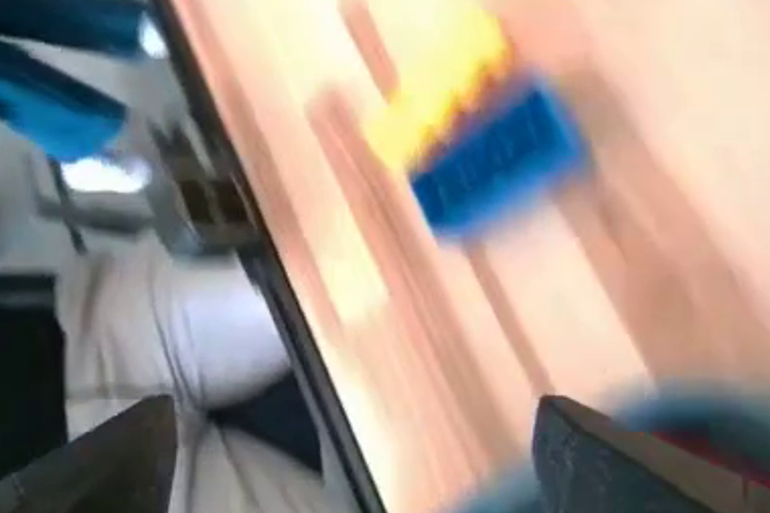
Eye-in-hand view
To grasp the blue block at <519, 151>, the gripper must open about 3.7 cm.
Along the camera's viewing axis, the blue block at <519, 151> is 24.3 cm out.
